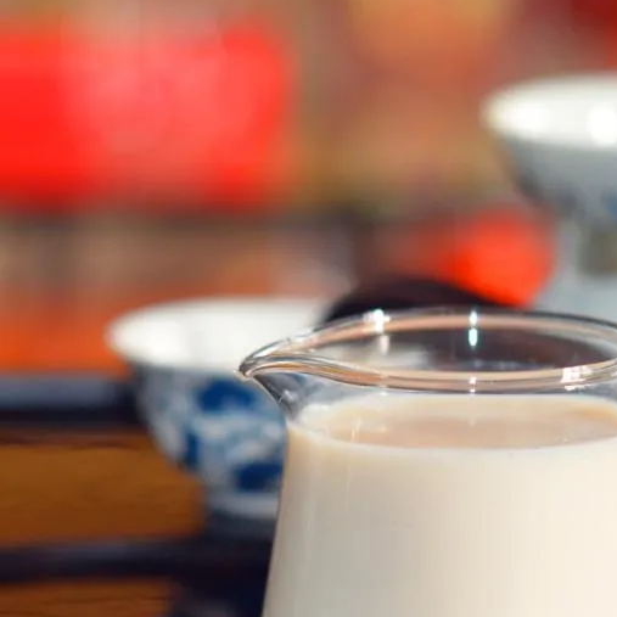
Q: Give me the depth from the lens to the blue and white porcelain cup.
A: about 0.641 metres
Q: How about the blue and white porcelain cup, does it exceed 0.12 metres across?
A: no
